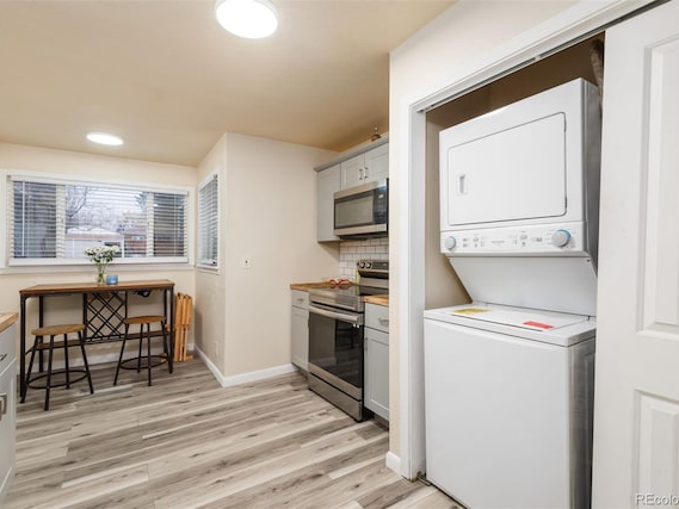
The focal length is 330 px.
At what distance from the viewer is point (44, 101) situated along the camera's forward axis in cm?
238

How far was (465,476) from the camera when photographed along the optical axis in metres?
1.53

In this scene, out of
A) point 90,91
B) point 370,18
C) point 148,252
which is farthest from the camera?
point 148,252

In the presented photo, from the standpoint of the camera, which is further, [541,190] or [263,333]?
[263,333]

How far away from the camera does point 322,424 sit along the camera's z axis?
2.36 m

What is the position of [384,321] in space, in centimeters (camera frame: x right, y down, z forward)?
(29, 44, 220)

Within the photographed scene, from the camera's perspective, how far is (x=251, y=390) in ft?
9.62

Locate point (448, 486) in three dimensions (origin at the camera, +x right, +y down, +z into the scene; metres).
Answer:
(0.52, 1.12, 1.62)

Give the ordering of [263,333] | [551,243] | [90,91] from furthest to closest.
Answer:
[263,333], [90,91], [551,243]

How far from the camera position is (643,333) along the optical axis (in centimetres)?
104

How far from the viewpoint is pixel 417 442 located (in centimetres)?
179

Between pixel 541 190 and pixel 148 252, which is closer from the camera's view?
pixel 541 190

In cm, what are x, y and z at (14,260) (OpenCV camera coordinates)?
(-328, 6, 329)

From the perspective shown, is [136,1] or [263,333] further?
[263,333]

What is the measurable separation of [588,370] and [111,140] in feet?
13.0

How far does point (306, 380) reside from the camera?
319cm

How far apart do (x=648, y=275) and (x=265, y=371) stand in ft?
9.68

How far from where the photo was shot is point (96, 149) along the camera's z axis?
3.50 m

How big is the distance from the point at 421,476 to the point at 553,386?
0.98 metres

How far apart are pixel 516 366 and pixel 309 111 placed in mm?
2215

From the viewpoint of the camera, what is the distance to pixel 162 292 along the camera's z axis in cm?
389

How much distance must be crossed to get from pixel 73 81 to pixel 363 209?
2147 millimetres

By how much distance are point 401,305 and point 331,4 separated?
1.47 meters
